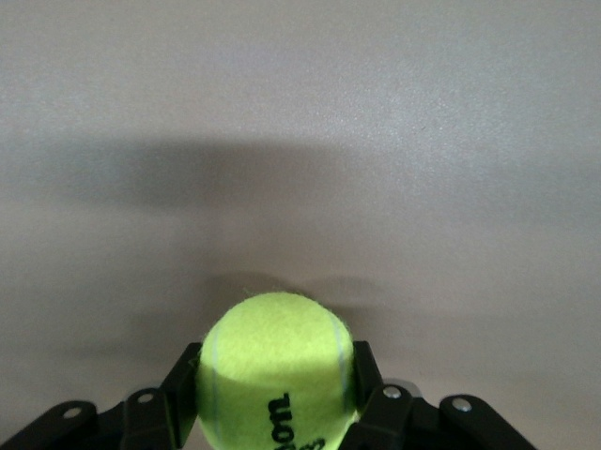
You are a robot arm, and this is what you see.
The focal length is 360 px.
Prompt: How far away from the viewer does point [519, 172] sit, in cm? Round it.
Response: about 17 centimetres

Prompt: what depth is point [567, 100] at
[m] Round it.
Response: about 0.16 metres

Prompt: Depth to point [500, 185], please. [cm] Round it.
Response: about 17 centimetres

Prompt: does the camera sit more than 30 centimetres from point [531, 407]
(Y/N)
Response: N

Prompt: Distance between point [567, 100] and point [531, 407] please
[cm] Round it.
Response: about 15 centimetres

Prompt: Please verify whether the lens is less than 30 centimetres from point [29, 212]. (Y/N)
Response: Y

